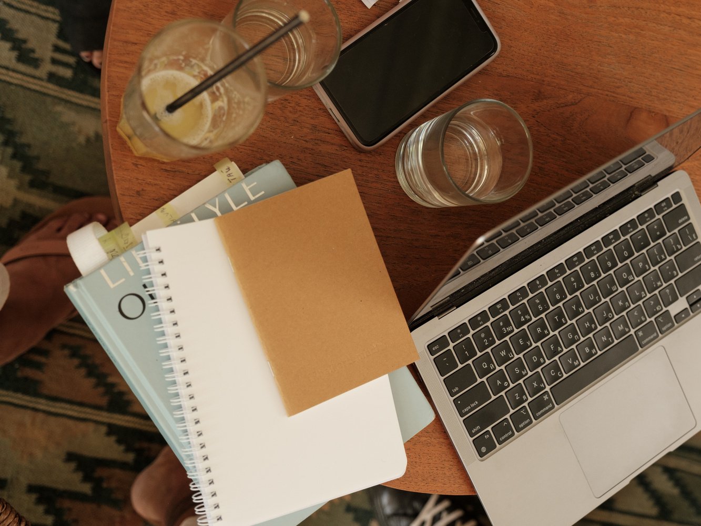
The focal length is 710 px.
the glass of water at (465, 155) camera depth ... 593 millimetres
the laptop trackpad z-depth ... 677 millimetres
measured depth of the glass with pale drink at (181, 76) ... 529 millimetres
distance between the glass with pale drink at (181, 76) and the glass of water at (465, 155) ... 234 millimetres
distance from camera to the laptop keyboard at (574, 324) ... 652 millimetres
range the spacebar at (595, 369) to the laptop keyboard at (574, 324) ... 49 millimetres
